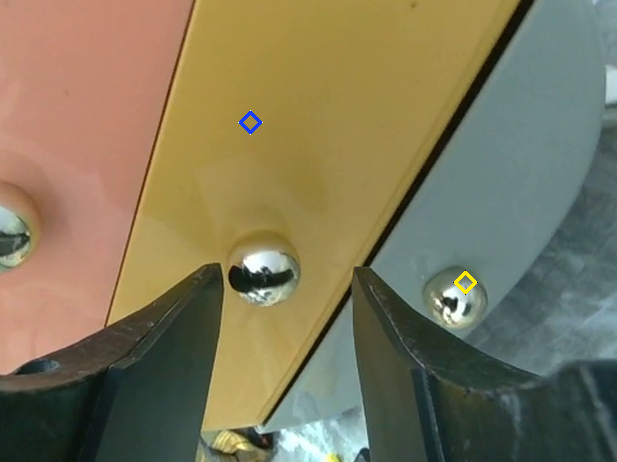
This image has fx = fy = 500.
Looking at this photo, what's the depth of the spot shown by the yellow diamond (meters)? About 0.186 m.
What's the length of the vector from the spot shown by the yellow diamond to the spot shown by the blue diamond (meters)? About 0.104 m.
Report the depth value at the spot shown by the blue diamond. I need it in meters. About 0.128 m.
